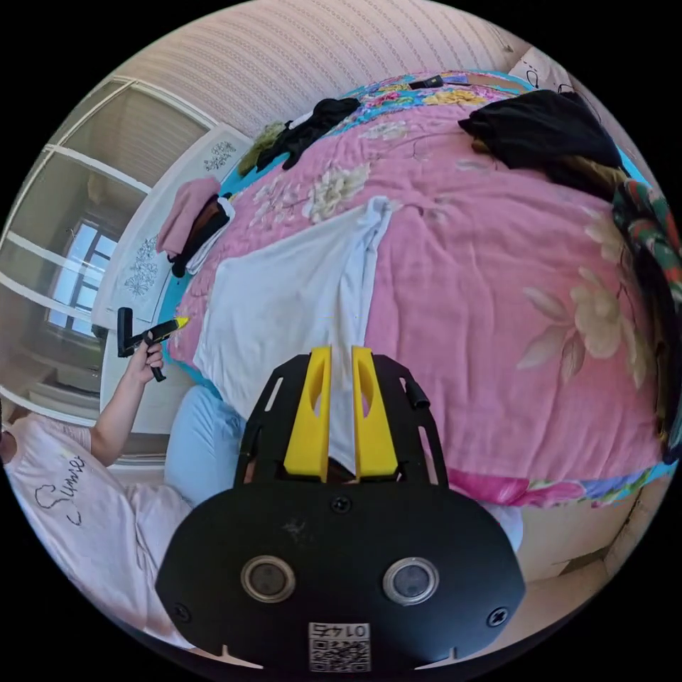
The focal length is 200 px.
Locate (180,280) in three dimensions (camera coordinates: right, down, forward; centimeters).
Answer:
(-75.3, -31.4, 72.5)

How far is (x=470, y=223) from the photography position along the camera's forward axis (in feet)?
0.501

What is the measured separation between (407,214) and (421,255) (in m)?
0.060

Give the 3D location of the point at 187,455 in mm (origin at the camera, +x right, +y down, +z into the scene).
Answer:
(-340, 239, 324)

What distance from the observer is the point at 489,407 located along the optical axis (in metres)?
0.122

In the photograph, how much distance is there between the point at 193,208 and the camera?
422mm

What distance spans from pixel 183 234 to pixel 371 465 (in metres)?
0.736

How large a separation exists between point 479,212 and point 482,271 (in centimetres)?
7.6

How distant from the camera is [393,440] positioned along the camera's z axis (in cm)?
6.5

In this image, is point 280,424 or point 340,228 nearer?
point 280,424

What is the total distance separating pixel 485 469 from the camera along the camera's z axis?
0.384ft

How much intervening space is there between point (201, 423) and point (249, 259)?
1.243 feet

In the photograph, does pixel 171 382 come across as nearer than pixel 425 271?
No

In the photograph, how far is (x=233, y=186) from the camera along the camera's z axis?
2.527 ft

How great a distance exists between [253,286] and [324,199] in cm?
20.3

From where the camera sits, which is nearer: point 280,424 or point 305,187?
point 280,424

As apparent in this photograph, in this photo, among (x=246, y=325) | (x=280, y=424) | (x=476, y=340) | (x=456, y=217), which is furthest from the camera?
(x=246, y=325)

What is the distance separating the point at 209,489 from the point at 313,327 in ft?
1.402

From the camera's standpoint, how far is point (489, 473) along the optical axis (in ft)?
0.376

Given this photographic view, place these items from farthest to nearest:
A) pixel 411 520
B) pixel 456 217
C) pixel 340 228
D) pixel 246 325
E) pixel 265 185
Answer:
1. pixel 265 185
2. pixel 246 325
3. pixel 340 228
4. pixel 456 217
5. pixel 411 520

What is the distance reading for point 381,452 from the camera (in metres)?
0.062

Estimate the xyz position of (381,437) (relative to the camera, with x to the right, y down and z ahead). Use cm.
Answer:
(1.4, 3.3, 6.7)

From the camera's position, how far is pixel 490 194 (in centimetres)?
14.5
